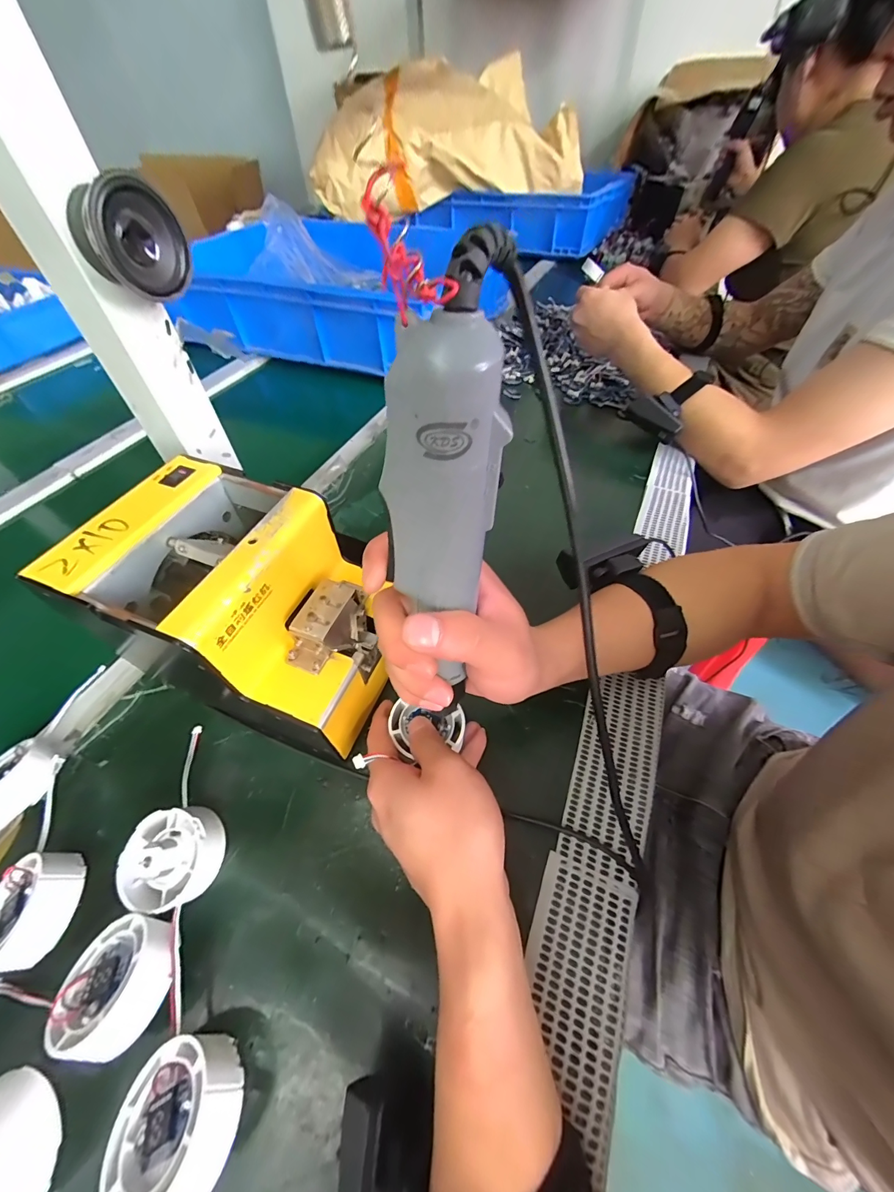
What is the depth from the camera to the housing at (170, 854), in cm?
24.8
